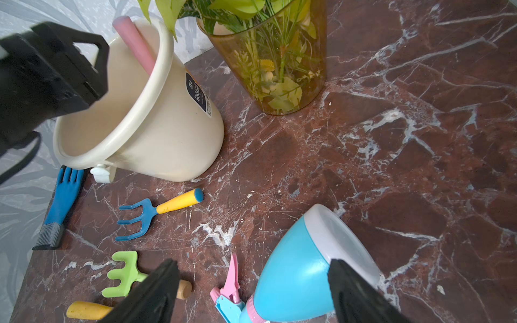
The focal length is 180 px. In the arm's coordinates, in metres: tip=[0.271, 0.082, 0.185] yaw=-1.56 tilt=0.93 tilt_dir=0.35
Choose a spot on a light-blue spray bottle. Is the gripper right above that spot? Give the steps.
Light-blue spray bottle: pixel (290, 273)
Where the gripper would land: (295, 256)
Error right in the picture ~ -0.006 m
Error up in the picture ~ -0.015 m
Picture right, in the arm's axes = (cos(yaw), sin(yaw)) = (cos(-1.56), sin(-1.56)) = (0.011, -1.000)
Picture up, in the arm's axes = (-sin(yaw), cos(yaw)) = (1.000, 0.011)
Move = error right * picture right + error up * picture up = -0.006 * (0.011, -1.000) + (-0.015) * (1.000, 0.011) = (-0.015, 0.006) m
Goal = tip + move = (0.271, 0.082) + (-0.015, 0.006) = (0.256, 0.088) m
Distance to move = sqrt((-0.015)**2 + 0.006**2) = 0.016 m
Lined up (within 0.02 m)? 0.016 < 0.02, so yes
